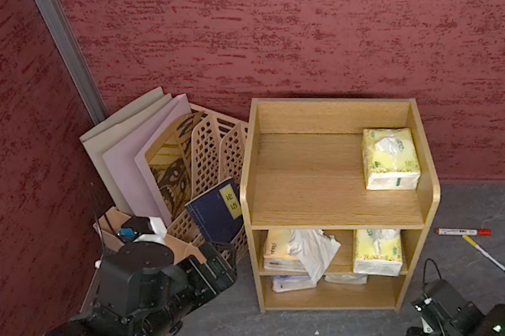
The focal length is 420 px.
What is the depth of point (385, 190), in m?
0.768
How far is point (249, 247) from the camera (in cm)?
76.6
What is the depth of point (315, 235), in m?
0.836
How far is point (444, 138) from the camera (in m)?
1.160
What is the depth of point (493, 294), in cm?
100.9
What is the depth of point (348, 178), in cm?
79.3
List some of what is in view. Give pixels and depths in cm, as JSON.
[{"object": "lower left tissue pack", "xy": [312, 252], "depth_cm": 80.6}, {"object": "green yellow tissue pack", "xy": [391, 161], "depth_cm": 74.8}, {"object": "wooden two-tier shelf", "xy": [340, 195], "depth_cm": 76.6}, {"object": "dark blue book", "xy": [212, 209], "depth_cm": 97.2}, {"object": "lower right yellow tissue pack", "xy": [378, 251], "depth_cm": 79.3}, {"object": "beige plastic file organizer", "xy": [214, 198], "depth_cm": 96.4}]
